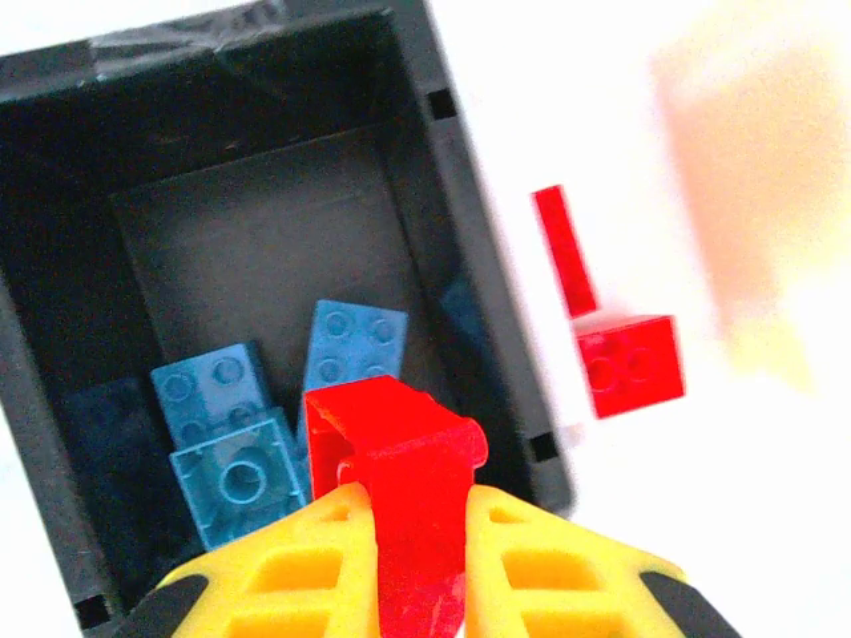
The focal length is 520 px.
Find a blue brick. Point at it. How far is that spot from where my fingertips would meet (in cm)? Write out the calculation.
Where the fingertips would meet: pixel (422, 518), depth: about 9.3 cm
Blue brick: pixel (237, 481), depth: about 15.9 cm
Forward = object depth - fingertip depth = 15.9 - 9.3 = 6.6 cm
Right of the fingertips: about -5.6 cm
Down from the fingertips: about 1.4 cm
Straight-line distance = sqrt(forward^2 + right^2 + down^2) = sqrt(6.6^2 + (-5.6)^2 + 1.4^2) = 8.8 cm
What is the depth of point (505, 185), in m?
0.131
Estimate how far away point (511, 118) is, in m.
0.207
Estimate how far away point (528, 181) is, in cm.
20.9
